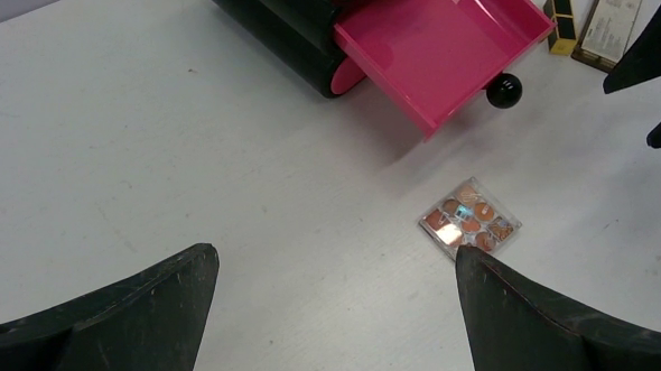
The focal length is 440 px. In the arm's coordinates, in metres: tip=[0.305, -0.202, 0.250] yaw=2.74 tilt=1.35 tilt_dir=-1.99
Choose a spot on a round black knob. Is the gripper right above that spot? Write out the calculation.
Round black knob: at (504, 92)
Spot straight below the gripper: (324, 353)
Gap right in the picture ≈ 0.146 m
Gap up in the picture ≈ 0.203 m
Picture right, in the arm's axes = (cos(yaw), sin(yaw)) = (cos(2.74), sin(2.74)) = (-0.920, 0.391)
Picture up, in the arm's axes = (-sin(yaw), cos(yaw)) = (-0.391, -0.920)
Move = gap right × picture right + gap up × picture up = 0.146 × (-0.920, 0.391) + 0.203 × (-0.391, -0.920) = (-0.214, -0.130) m
New position = tip + move = (0.305, -0.202) + (-0.214, -0.130) = (0.091, -0.332) m
Length of the move = √((-0.214)² + (-0.130)²) = 0.250 m
Lined up (within 0.02 m)? 0.250 ≥ 0.02, so no
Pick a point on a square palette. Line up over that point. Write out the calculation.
Square palette: at (468, 218)
Spot straight below the gripper: (324, 353)
Gap right in the picture ≈ 0.129 m
Gap up in the picture ≈ 0.120 m
Picture right, in the arm's axes = (cos(yaw), sin(yaw)) = (cos(2.74), sin(2.74)) = (-0.920, 0.391)
Picture up, in the arm's axes = (-sin(yaw), cos(yaw)) = (-0.391, -0.920)
Move = gap right × picture right + gap up × picture up = 0.129 × (-0.920, 0.391) + 0.120 × (-0.391, -0.920) = (-0.166, -0.060) m
New position = tip + move = (0.305, -0.202) + (-0.166, -0.060) = (0.139, -0.262) m
Length of the move = √((-0.166)² + (-0.060)²) = 0.177 m
Lined up before the move (within 0.02 m)? 0.177 ≥ 0.02, so no
